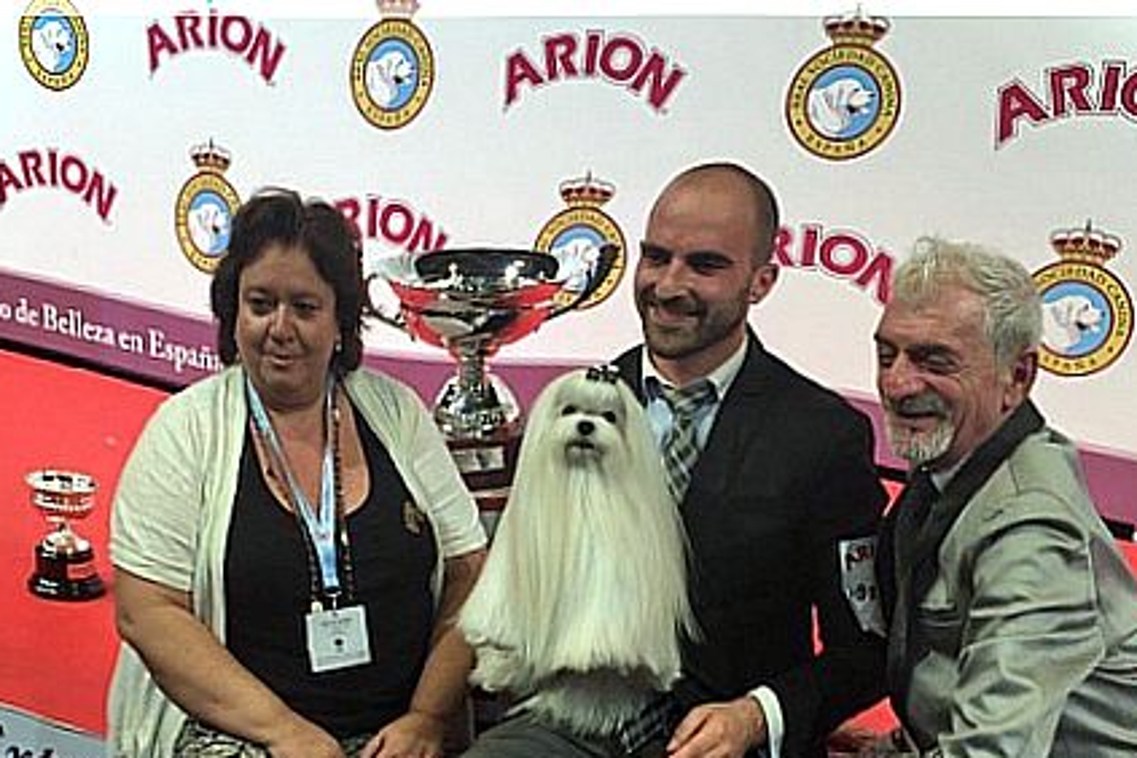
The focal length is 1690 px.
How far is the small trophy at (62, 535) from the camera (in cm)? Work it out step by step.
Edges: (63, 470), (66, 602)
Real span ≈ 20.4 cm
Span in the image = √((66 - 63)² + (602 - 470)²) = 132 px
Distance = focal length · real span / span in the image = 1690 · 20.4 / 132 = 261.2 cm
